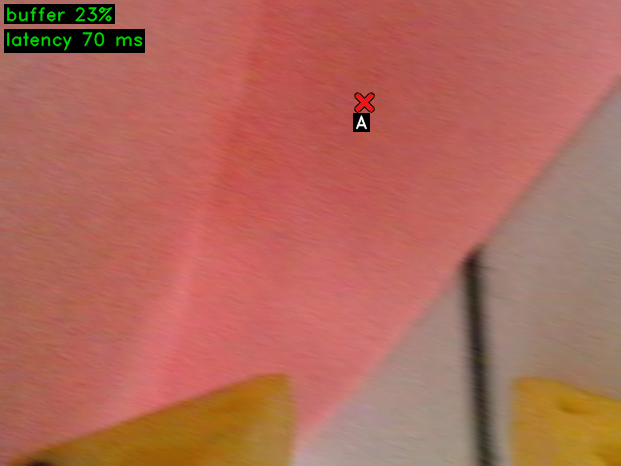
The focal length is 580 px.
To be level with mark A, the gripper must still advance 4.3 cm.
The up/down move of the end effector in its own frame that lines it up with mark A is 3.7 cm up.
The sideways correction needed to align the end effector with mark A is 0.7 cm left.
